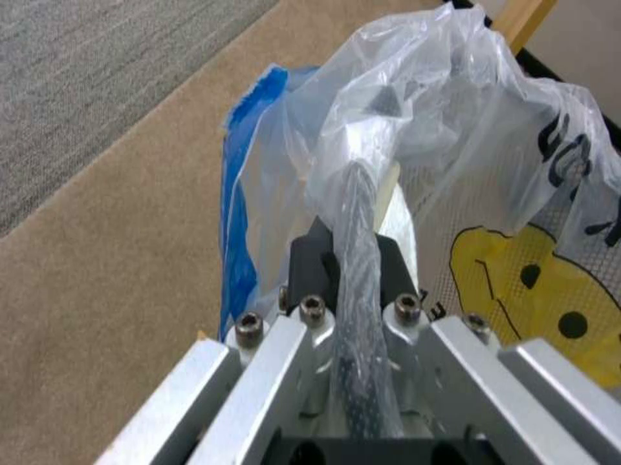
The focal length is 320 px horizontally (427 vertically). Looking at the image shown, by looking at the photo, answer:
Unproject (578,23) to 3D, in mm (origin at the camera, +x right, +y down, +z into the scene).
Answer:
(907, -546, 1076)

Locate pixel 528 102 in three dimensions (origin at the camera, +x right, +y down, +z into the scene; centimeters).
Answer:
(11.2, -5.2, 16.4)

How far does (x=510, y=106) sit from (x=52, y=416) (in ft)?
1.597

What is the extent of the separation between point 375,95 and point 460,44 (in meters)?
0.055

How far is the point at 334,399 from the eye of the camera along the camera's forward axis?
94 millimetres

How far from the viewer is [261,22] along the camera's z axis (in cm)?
76.5

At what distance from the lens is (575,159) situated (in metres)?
0.171

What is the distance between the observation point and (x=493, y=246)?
21.1 centimetres

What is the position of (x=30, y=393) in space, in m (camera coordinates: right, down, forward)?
(-0.323, 0.136, 0.352)

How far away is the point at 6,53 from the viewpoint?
513 millimetres

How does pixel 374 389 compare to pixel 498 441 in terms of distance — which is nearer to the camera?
pixel 498 441

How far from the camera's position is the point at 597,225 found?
176 millimetres

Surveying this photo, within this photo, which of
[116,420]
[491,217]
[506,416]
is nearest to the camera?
[506,416]

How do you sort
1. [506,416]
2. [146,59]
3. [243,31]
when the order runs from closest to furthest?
1. [506,416]
2. [146,59]
3. [243,31]

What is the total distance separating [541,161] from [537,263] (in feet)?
0.172

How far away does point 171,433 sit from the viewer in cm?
6.4

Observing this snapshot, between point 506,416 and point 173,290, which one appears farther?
point 173,290

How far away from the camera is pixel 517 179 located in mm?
186

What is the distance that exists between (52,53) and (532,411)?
0.744 meters

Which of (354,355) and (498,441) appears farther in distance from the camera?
(354,355)

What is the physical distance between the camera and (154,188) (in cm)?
50.2

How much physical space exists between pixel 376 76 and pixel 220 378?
0.112m

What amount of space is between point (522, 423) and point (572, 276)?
0.174 metres
